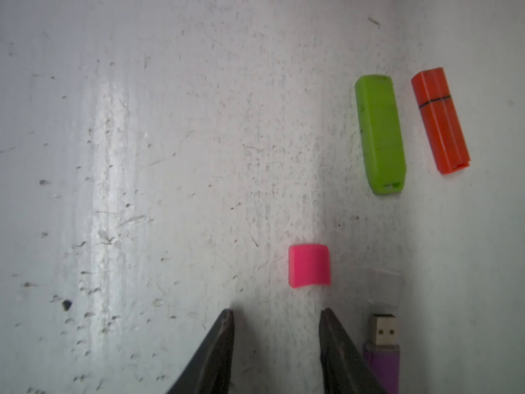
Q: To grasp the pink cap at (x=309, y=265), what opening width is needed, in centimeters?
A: 1.9 cm or so.
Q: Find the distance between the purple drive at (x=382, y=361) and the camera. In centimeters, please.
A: 10.5 cm or so.
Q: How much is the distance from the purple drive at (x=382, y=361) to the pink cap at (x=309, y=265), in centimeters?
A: I'd say 5.6 cm.
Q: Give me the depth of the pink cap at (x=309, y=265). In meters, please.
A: Approximately 0.101 m.
